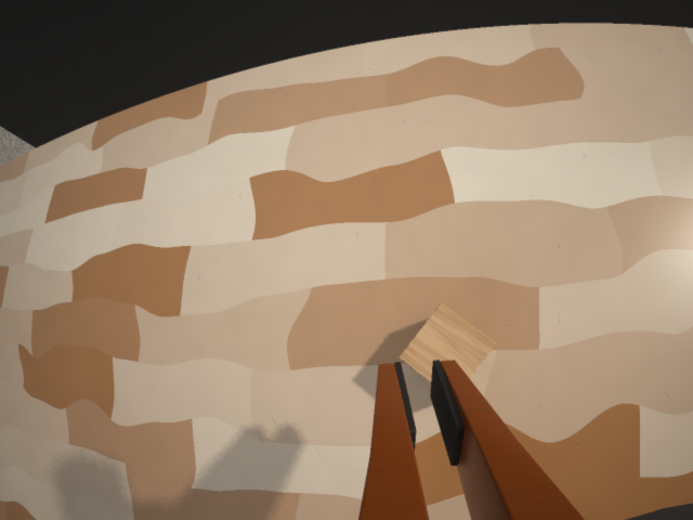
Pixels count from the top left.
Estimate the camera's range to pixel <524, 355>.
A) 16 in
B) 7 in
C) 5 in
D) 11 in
B
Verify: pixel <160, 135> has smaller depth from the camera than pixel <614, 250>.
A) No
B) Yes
A
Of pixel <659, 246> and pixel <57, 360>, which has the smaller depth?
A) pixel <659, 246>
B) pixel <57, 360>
A
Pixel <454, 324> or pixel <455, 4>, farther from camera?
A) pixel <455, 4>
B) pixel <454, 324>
A
